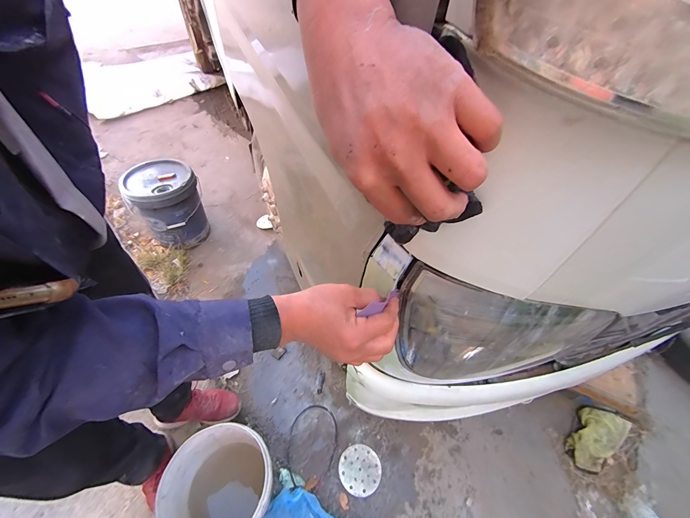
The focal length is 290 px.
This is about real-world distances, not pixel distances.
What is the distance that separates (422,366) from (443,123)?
0.446 meters

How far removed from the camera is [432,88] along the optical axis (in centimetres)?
16.9

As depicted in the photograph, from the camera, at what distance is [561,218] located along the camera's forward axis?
0.253 m

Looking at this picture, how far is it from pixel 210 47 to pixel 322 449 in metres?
2.595

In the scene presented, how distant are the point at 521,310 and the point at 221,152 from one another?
2.367 meters

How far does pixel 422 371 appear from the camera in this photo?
20.84 inches

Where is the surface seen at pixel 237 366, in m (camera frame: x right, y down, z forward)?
(-0.118, 0.118, 0.319)

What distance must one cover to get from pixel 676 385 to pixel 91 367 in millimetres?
1803

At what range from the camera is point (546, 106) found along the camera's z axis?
0.621 ft

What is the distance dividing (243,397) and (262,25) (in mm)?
2421

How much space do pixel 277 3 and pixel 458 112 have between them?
8.413 ft

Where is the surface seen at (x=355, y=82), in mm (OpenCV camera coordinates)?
(7, -112, 185)

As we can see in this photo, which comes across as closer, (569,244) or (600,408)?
(569,244)

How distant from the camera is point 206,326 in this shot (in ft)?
0.981

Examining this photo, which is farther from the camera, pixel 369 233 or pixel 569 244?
pixel 369 233

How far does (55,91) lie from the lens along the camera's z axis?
0.202m

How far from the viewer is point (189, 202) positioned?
4.786 ft

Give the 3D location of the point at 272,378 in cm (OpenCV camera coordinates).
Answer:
(-28.5, 46.9, 115.0)

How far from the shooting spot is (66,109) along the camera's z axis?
0.701 feet

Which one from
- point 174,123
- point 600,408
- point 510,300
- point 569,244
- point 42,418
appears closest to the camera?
point 42,418

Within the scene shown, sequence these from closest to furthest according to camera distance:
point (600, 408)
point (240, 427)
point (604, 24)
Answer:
point (604, 24) < point (240, 427) < point (600, 408)

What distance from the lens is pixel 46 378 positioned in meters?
0.218

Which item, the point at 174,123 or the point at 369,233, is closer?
the point at 369,233
